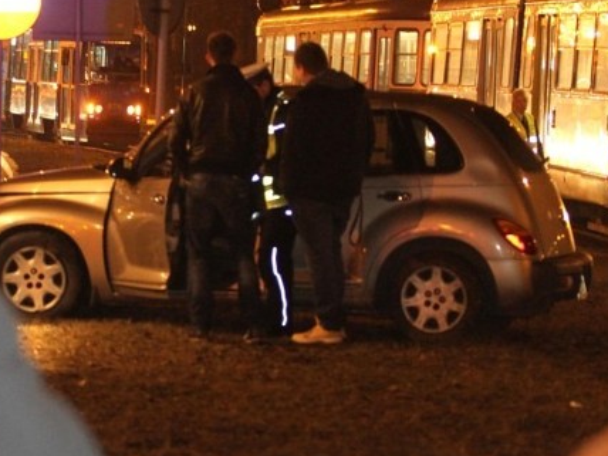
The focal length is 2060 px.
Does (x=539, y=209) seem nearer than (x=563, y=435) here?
No

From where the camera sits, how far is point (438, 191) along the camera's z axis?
13.1 metres

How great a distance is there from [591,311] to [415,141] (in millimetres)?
3125

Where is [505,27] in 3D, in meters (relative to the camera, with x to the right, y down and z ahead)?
(2.71, -2.70, 27.84)

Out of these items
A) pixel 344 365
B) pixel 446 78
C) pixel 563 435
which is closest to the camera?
pixel 563 435

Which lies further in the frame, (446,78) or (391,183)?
(446,78)

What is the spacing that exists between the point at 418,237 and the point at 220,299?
4.41 feet

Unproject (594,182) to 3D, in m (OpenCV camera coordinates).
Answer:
(3.35, -0.52, 23.78)

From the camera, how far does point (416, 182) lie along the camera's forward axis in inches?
516

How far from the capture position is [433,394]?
11.3 meters

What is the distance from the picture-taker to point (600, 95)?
2374cm

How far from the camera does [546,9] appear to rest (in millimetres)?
25956

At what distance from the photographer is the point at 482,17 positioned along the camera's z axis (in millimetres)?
29000

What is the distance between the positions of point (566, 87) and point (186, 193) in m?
13.1

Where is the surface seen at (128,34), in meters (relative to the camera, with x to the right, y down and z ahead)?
(-2.02, -2.22, 23.73)

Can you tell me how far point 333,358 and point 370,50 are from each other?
70.6 feet

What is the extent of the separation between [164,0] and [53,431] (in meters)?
13.5

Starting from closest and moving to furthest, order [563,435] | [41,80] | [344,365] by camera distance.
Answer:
1. [563,435]
2. [344,365]
3. [41,80]

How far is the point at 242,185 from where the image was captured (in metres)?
12.6

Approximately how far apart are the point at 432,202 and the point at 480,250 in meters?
0.43

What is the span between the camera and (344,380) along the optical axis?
1174 centimetres

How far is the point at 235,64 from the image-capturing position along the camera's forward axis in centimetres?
1290
